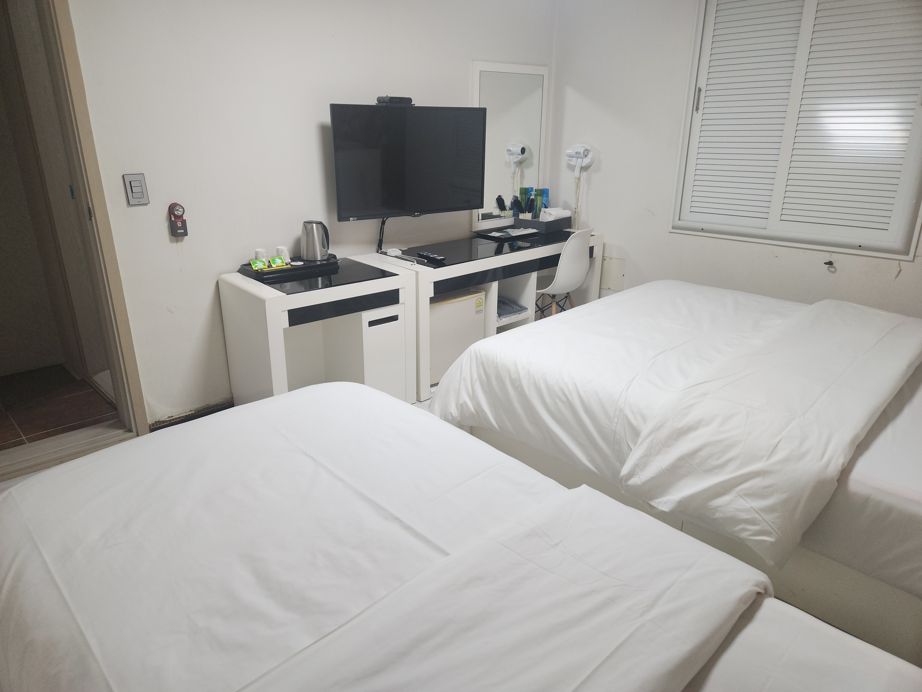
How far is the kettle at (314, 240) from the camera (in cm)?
309.9
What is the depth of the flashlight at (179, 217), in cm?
270.9
